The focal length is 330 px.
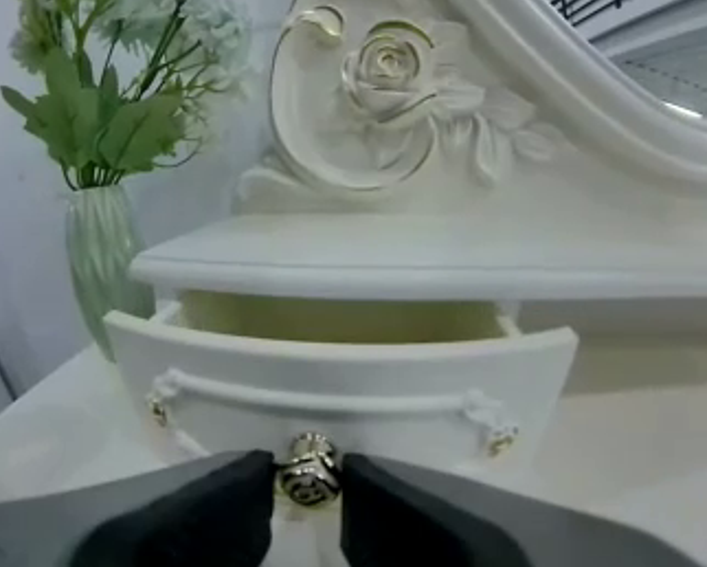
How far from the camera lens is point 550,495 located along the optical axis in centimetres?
12.0

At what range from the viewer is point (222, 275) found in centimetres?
12.3

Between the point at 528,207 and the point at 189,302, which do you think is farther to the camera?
the point at 528,207

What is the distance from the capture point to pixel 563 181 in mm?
229

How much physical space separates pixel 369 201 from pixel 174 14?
0.593 ft

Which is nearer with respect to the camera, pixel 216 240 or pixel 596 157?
pixel 216 240

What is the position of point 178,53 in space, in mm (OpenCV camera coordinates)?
(-104, -144, 163)

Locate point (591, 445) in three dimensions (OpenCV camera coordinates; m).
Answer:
(0.124, 0.081, 0.143)

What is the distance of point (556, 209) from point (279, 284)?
223 mm

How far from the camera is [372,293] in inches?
4.60

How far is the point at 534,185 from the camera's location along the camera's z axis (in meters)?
0.233

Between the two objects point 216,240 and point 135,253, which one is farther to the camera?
point 135,253

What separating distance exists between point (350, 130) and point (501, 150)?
11.1 centimetres

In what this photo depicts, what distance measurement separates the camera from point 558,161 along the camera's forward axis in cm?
22.5

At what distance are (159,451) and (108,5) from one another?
243 millimetres

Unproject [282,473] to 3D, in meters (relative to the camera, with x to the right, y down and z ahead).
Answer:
(-0.022, 0.062, 0.096)

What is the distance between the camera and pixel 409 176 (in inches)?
9.21

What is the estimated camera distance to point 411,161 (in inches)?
8.99

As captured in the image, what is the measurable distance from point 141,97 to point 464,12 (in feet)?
0.731

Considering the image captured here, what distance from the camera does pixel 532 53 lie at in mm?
191

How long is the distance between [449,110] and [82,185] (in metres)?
0.253

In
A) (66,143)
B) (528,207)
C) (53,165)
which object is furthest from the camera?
(53,165)

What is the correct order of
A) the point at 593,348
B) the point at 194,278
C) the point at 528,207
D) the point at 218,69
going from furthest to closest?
the point at 528,207 → the point at 593,348 → the point at 218,69 → the point at 194,278
